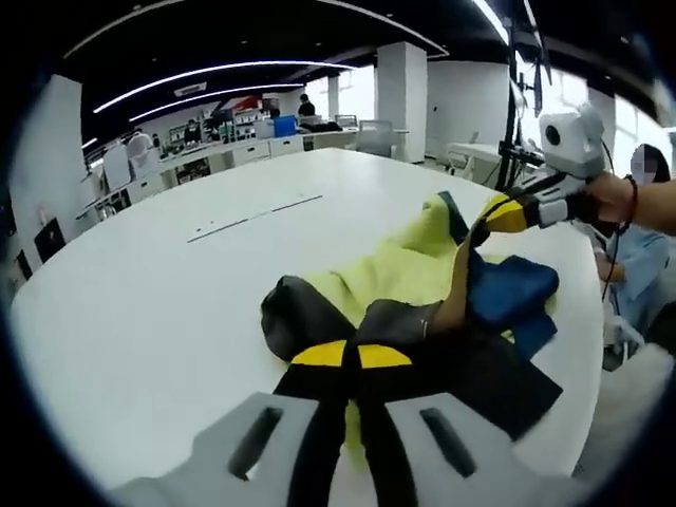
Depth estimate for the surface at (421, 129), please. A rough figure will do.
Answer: Looks like 153 in.
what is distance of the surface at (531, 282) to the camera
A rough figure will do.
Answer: About 6 in.
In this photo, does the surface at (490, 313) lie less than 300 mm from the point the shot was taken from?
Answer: yes
